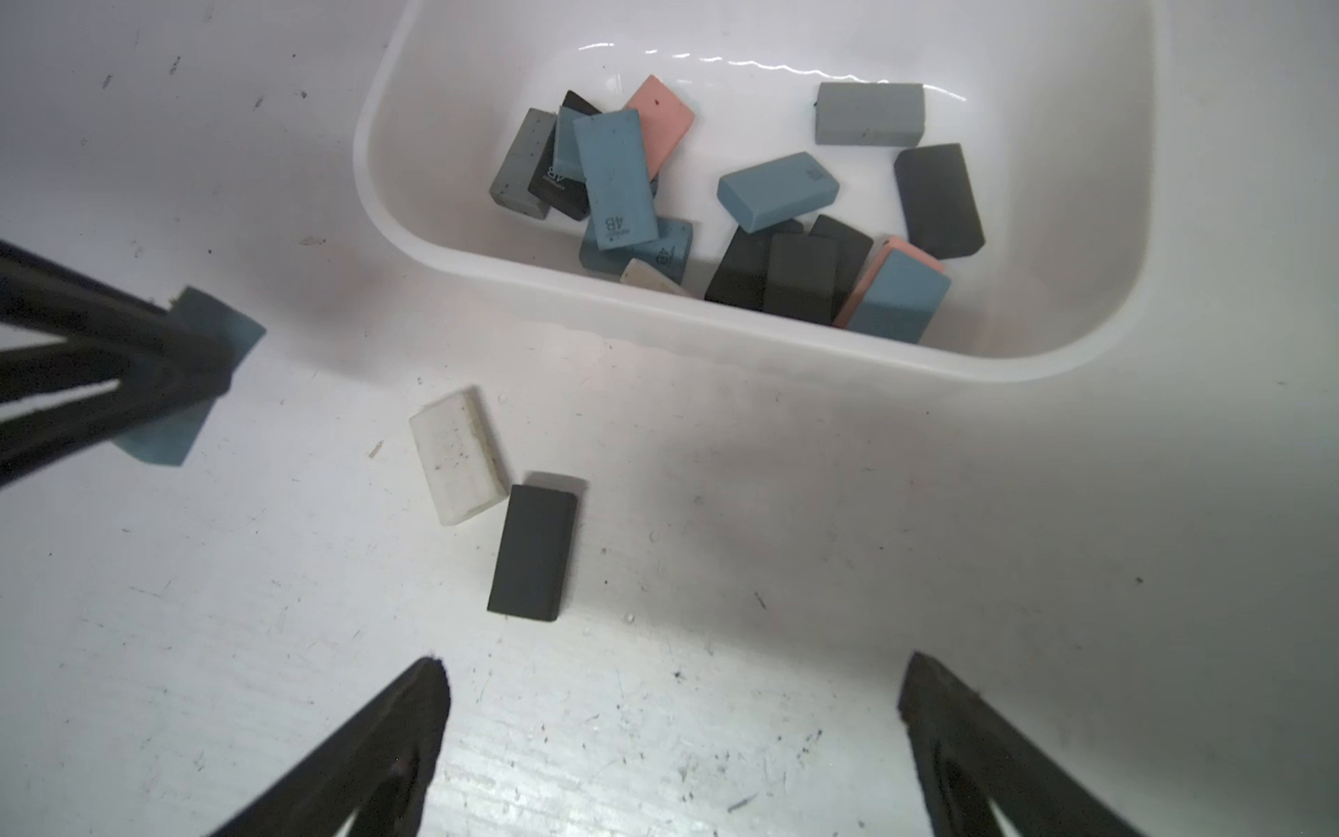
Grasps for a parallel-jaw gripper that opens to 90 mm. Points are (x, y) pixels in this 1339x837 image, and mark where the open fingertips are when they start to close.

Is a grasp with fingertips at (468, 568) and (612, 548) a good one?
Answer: Yes

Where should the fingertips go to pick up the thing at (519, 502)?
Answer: [[528, 680], [546, 434]]

